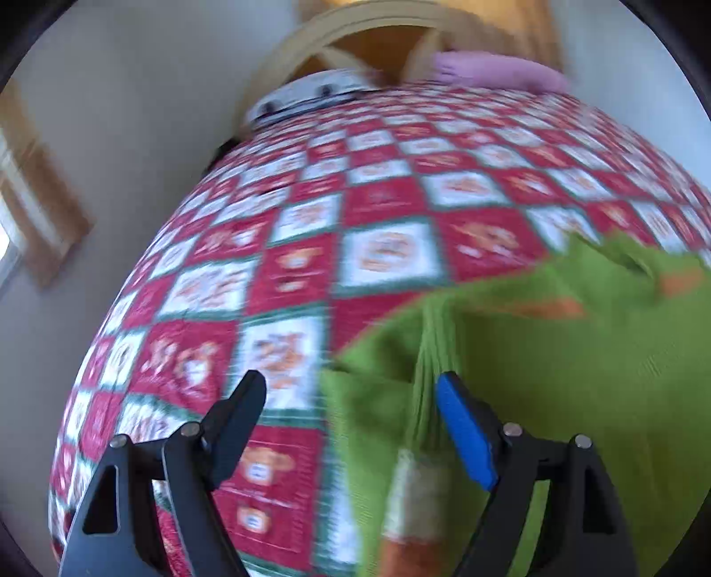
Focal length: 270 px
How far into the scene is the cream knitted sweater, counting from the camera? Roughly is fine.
This photo doesn't show any cream knitted sweater.

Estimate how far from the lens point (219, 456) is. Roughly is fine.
The camera is 64 mm from point (219, 456).

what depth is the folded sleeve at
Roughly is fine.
It's roughly 109 mm from the lens.

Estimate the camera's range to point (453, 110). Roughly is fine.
Its depth is about 475 mm.

